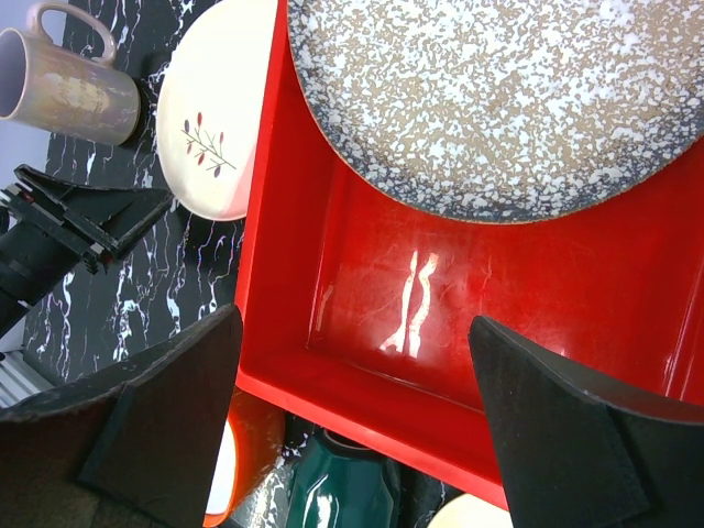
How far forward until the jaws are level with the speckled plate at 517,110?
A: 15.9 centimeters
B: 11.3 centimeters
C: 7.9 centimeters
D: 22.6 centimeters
A
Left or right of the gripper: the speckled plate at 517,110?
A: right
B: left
A
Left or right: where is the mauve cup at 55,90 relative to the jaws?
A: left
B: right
A
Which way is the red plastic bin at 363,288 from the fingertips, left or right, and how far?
0.8 centimeters to the right
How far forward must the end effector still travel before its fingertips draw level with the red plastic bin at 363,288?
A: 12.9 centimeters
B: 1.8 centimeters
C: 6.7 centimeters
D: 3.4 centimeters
A
